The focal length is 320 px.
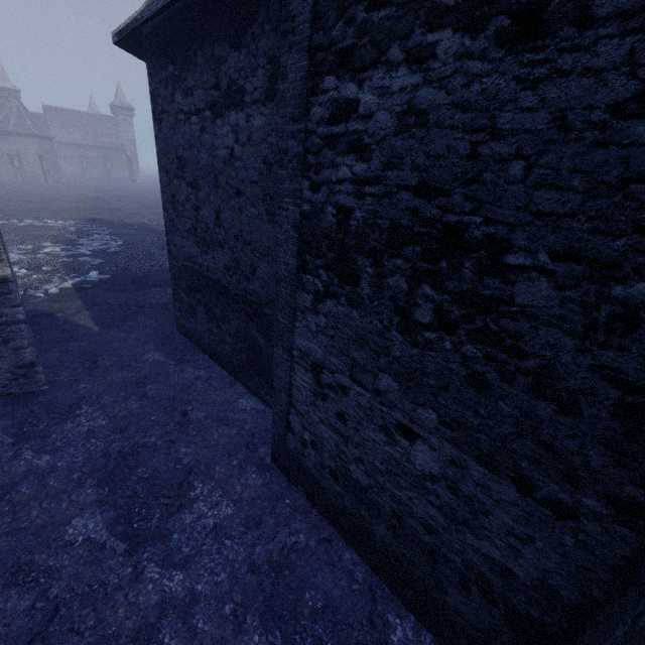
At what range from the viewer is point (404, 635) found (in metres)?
3.71

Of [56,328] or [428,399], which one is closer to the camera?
[428,399]

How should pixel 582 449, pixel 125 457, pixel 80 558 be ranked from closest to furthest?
1. pixel 582 449
2. pixel 80 558
3. pixel 125 457

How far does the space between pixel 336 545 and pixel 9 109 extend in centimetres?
7678

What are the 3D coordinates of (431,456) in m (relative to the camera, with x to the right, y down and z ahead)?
(1.07, 1.30, 3.15)

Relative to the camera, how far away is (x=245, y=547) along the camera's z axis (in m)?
4.43

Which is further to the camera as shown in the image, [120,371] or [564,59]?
[120,371]

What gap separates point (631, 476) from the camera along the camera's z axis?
80.1 inches

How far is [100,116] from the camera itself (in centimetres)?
7012

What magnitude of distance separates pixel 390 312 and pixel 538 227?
1.38 meters

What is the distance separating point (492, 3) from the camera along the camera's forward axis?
79.3 inches

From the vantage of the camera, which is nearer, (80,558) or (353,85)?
(353,85)

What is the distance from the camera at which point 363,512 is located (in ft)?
13.6

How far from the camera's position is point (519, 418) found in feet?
8.07

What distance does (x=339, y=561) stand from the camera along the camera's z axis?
4.37 meters

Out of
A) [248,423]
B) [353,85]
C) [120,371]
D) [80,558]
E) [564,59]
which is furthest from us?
[120,371]

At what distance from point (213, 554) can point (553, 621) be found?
3813 mm

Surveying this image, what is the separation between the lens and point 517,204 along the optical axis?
7.07ft

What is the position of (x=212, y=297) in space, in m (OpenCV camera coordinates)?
(-2.63, -0.59, 7.68)

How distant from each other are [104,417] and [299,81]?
6779mm

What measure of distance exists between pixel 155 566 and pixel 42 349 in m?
7.22

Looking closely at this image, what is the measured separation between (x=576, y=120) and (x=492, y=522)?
3.07 m

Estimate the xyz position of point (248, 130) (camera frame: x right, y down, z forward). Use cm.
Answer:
(-118, -307, 516)
